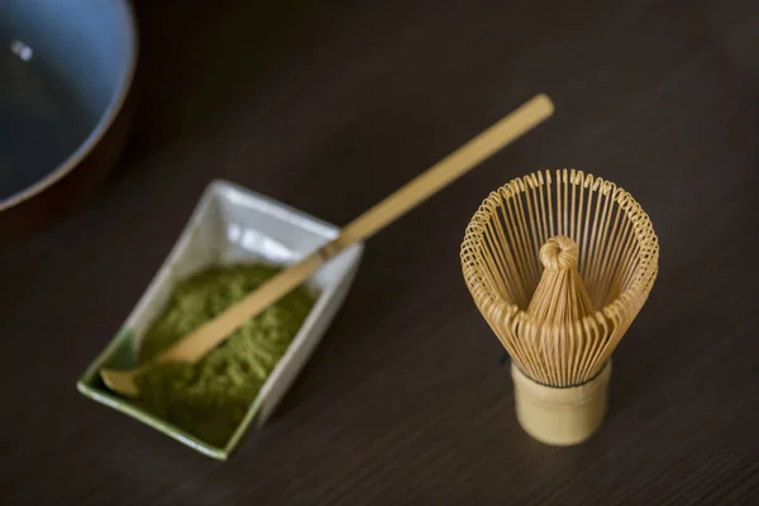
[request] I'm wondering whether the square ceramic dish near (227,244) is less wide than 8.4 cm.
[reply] yes
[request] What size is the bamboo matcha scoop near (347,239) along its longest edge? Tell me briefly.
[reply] Approximately 16.4 cm.
